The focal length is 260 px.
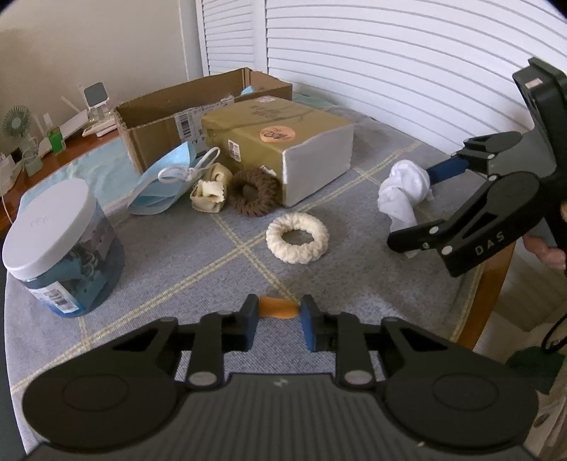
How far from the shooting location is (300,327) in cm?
16.0

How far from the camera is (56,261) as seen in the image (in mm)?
126

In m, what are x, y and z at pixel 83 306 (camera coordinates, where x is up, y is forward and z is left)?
(-0.053, 0.159, 0.154)

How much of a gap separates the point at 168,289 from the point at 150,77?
3.107ft

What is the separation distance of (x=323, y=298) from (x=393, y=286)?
5.3cm

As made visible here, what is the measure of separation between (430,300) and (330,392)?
5.78 inches

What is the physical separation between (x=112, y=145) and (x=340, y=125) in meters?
0.369

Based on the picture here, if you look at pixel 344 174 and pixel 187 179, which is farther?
pixel 344 174

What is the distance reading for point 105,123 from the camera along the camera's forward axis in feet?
1.838

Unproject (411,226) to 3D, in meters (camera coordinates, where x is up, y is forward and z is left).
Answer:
(0.010, 0.188, -0.103)

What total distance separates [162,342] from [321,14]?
0.529m

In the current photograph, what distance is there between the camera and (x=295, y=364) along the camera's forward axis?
0.143 metres

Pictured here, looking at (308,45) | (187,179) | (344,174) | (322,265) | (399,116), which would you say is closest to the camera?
(322,265)

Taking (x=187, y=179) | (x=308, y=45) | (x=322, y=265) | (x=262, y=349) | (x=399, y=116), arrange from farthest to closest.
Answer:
(x=308, y=45)
(x=399, y=116)
(x=187, y=179)
(x=322, y=265)
(x=262, y=349)

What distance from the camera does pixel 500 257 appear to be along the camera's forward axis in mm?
183

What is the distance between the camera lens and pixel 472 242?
119mm

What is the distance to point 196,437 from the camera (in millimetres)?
38

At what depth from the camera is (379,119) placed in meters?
0.396

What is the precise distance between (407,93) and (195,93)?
33.4 cm

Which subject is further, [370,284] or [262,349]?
[370,284]

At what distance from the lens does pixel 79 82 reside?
582mm

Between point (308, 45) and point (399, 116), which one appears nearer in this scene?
point (399, 116)

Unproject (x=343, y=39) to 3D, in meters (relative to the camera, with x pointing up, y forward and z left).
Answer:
(0.344, 0.351, -0.110)
